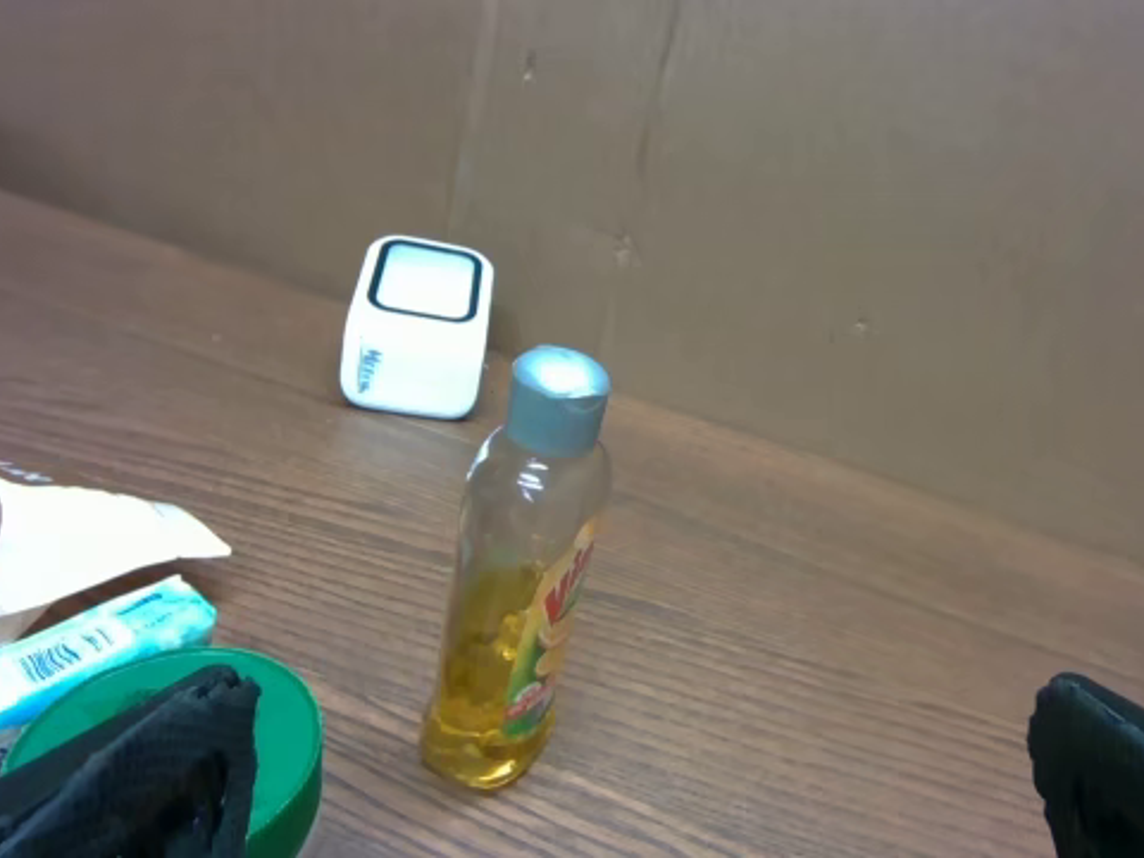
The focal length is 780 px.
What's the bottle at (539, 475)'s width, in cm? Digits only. 4.1
